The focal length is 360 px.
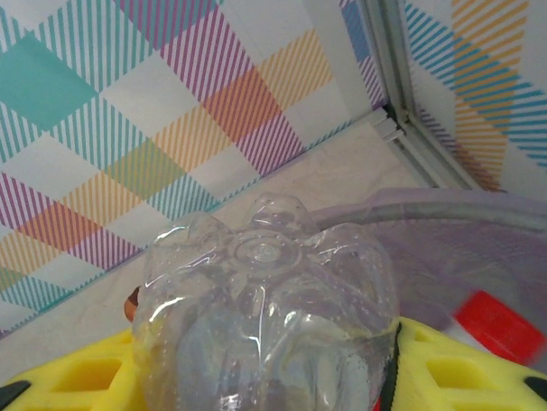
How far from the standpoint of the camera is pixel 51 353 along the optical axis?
0.606 metres

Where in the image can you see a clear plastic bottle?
(264, 306)

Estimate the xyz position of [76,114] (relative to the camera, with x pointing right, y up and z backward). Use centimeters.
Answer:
(-24.3, 11.2, -43.1)

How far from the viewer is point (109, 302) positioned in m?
0.607

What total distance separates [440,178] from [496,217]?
368 millimetres

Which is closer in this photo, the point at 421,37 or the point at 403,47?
the point at 421,37

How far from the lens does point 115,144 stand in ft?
1.574

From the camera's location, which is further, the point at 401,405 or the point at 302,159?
the point at 302,159

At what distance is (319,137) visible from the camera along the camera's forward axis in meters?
0.589

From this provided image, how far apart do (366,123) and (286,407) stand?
0.541 metres

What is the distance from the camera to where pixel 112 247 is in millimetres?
627

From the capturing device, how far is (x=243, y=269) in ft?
0.243

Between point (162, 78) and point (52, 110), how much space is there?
0.444 feet

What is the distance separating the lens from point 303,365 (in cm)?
6.2

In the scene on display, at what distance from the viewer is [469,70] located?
1.194 ft

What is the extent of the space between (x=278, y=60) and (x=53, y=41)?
0.257m

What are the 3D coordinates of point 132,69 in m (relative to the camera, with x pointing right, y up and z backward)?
(-0.166, 0.160, -0.414)

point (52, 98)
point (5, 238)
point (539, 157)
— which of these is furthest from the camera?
point (5, 238)
